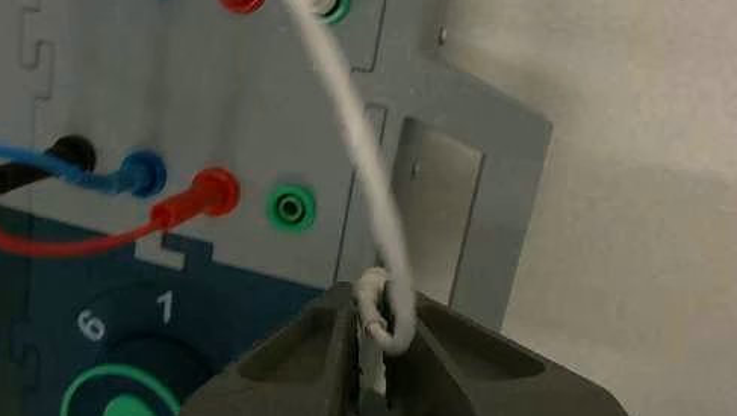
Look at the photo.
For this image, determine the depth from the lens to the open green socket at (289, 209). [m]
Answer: About 0.183m.
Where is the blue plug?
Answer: The blue plug is in the panel, between the black plug and the red plug.
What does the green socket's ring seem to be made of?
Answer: Green plastic
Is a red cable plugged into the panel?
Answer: Yes, it is.
